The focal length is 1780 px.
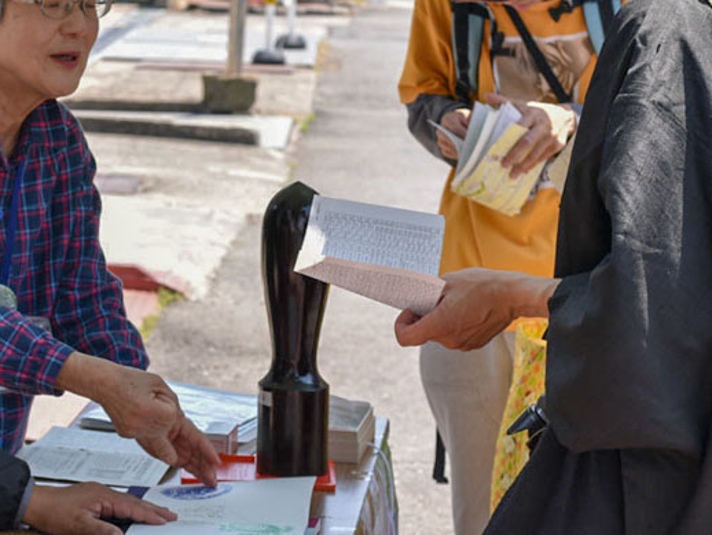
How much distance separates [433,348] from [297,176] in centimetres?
794

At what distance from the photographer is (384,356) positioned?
808 centimetres

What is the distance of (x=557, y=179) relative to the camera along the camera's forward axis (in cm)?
403

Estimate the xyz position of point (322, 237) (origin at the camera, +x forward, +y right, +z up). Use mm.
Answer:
(2772, -53, 47)

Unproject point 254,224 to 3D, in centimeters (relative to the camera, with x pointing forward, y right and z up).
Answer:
(1052, -60, 25)

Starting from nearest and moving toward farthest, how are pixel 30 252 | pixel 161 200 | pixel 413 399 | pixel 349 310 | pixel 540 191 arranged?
1. pixel 30 252
2. pixel 540 191
3. pixel 413 399
4. pixel 349 310
5. pixel 161 200

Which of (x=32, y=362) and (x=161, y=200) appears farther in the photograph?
(x=161, y=200)

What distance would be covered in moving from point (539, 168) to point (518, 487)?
4.99 feet

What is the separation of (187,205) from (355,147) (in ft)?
10.6

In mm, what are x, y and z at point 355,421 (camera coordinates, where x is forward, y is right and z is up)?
(3519, -2, -304)

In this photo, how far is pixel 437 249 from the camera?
289 cm

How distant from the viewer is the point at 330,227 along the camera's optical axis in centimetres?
282

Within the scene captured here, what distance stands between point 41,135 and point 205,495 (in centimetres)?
80

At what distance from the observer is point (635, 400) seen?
2.26m

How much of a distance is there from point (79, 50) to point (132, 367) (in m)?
0.62

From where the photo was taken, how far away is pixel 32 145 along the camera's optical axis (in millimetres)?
3387

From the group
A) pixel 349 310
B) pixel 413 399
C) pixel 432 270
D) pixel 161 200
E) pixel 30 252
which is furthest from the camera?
pixel 161 200

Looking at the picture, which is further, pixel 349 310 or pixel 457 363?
pixel 349 310

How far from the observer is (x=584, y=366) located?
7.51 feet

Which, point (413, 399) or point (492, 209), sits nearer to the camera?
point (492, 209)

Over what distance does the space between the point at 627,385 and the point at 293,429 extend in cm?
106

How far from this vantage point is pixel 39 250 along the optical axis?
3427 mm

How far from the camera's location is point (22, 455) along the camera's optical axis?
3.31m
